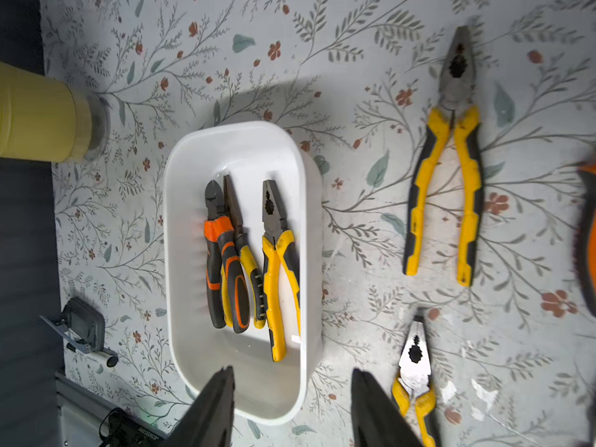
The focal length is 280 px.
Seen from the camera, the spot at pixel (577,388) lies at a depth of 194 millimetres.
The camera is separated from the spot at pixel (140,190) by 405 millimetres.
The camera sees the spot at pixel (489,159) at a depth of 210 millimetres.
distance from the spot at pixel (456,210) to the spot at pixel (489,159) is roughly 41 millimetres
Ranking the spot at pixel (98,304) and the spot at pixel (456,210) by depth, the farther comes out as the spot at pixel (98,304).
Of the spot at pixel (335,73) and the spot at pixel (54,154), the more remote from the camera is the spot at pixel (54,154).
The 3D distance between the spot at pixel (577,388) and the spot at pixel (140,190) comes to 498 millimetres.
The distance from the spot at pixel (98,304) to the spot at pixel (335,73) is 506 millimetres.
